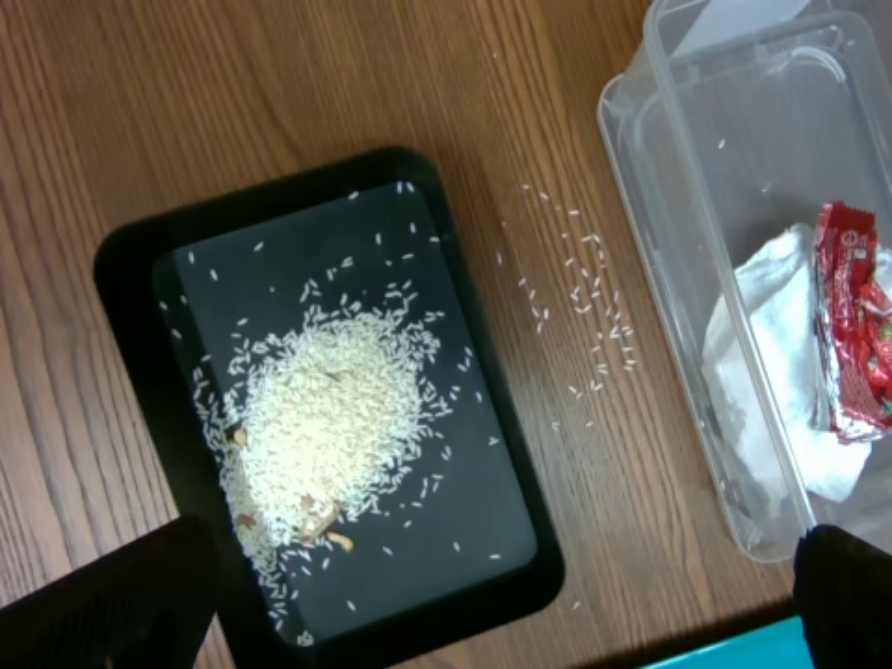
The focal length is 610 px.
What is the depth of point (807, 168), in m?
0.387
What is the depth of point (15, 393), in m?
0.343
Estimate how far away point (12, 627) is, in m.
0.060
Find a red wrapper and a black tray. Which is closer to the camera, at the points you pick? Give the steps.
Red wrapper: at (883, 393), depth: about 33.2 cm
Black tray: at (432, 593), depth: about 36.9 cm
Comparison: 33.2 < 36.9
Closer: red wrapper
